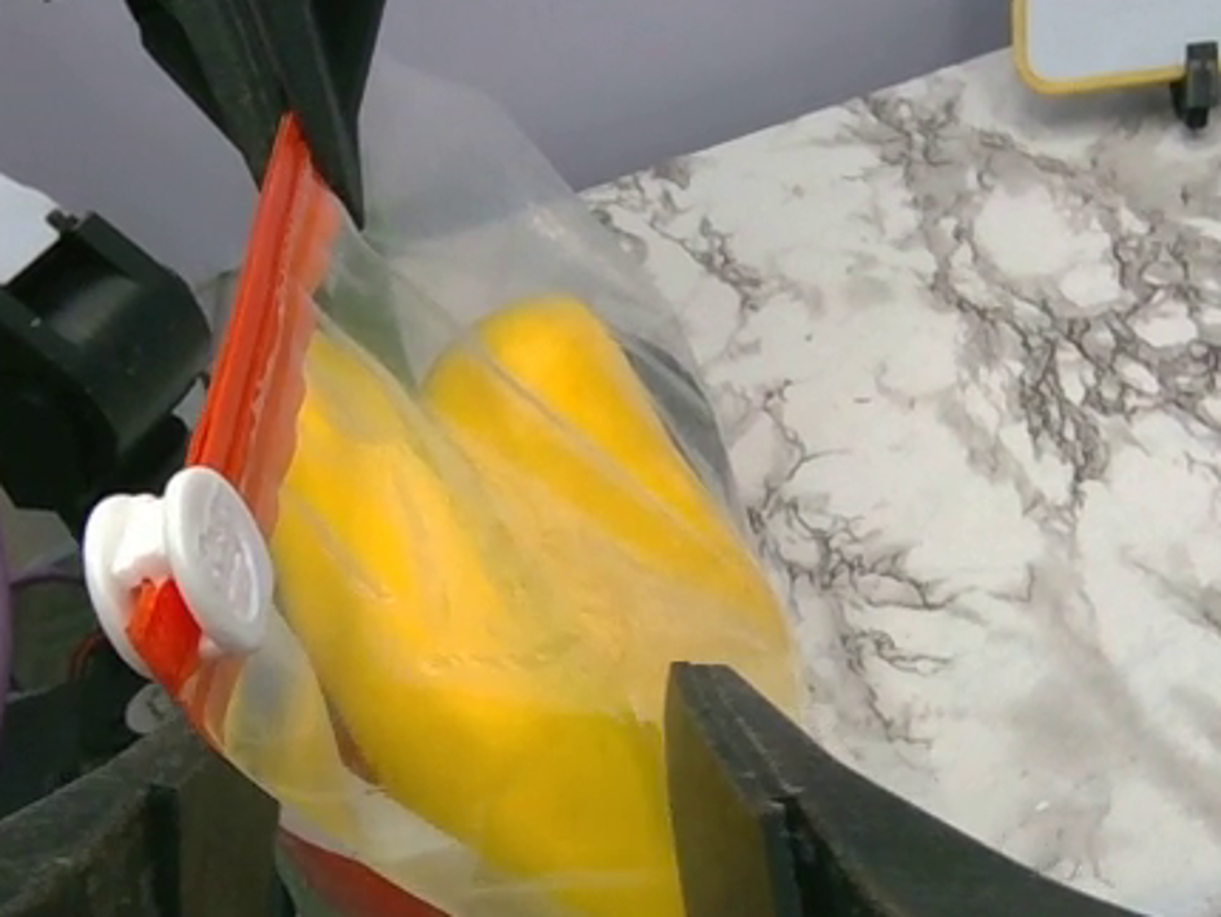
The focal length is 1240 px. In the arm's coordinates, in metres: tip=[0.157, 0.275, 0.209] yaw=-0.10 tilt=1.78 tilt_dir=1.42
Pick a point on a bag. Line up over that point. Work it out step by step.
Bag: pixel (515, 555)
Spot straight below the gripper: (488, 711)
Error right in the image ≈ 0.004 m
Error up in the image ≈ 0.029 m
Image right, in the arm's axes = (cos(yaw), sin(yaw)) = (cos(-0.10), sin(-0.10)) = (0.995, -0.100)
Image up, in the arm's axes = (-sin(yaw), cos(yaw)) = (0.100, 0.995)
Move = error right · image right + error up · image up = 0.004 · (0.995, -0.100) + 0.029 · (0.100, 0.995) = (0.007, 0.028) m
Goal = tip + move = (0.157, 0.275) + (0.007, 0.028) = (0.164, 0.303) m
Length of the move = √(0.007² + 0.028²) = 0.029 m
Lined up before moving (within 0.02 m)? 0.029 ≥ 0.02, so no
